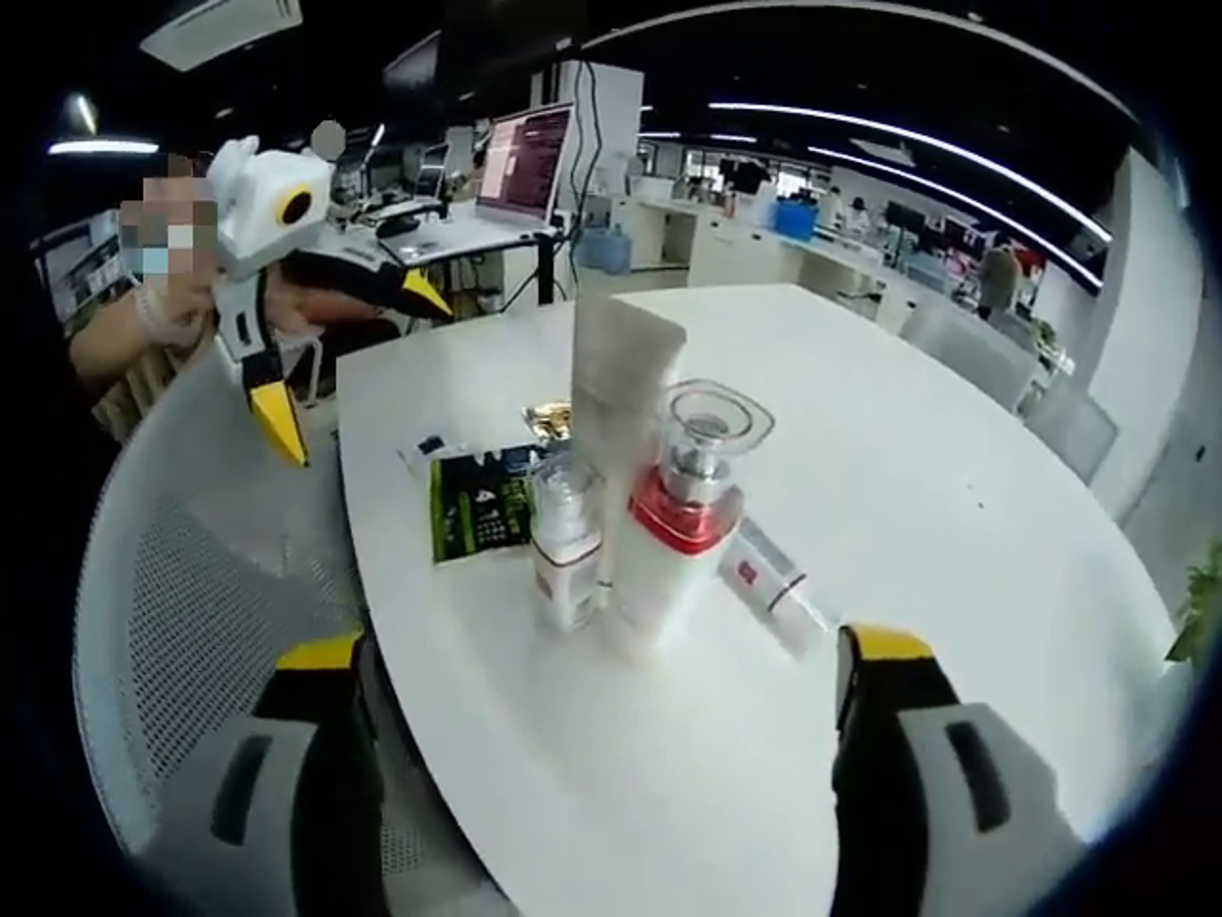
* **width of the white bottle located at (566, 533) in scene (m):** 0.031
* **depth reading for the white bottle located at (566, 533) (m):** 0.169
